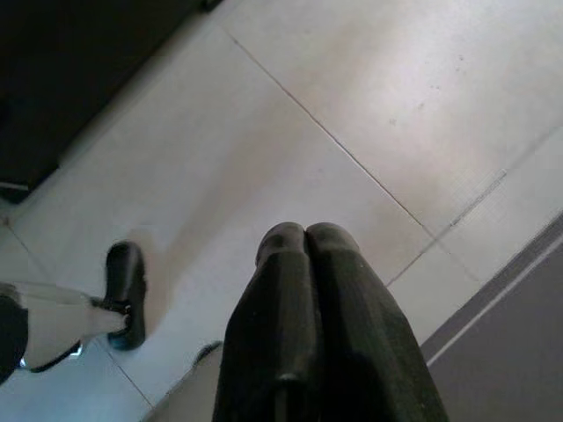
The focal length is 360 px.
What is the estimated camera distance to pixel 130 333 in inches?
22.98

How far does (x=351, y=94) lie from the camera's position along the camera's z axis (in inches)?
23.79

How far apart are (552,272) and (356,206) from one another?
33.2 centimetres

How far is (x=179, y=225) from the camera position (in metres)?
0.625

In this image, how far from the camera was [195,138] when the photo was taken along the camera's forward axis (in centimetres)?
62.1

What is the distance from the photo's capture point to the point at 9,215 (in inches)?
25.80

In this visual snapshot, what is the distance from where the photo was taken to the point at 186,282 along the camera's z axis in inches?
24.48

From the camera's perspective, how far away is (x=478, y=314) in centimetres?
58.4

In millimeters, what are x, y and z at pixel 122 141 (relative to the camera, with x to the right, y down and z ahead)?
(-284, -117, 633)

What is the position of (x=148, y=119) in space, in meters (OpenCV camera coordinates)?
(-0.237, -0.157, 0.629)

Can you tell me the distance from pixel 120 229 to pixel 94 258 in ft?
0.241

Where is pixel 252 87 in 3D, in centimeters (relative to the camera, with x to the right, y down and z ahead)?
(-5.0, -20.8, 61.5)

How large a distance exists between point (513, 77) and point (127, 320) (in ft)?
2.468

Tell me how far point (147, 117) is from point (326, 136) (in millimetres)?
319

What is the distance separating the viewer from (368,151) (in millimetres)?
602

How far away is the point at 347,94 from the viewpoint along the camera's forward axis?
0.605m

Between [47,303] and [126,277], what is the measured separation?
0.203 metres

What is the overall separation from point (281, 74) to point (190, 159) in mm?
216
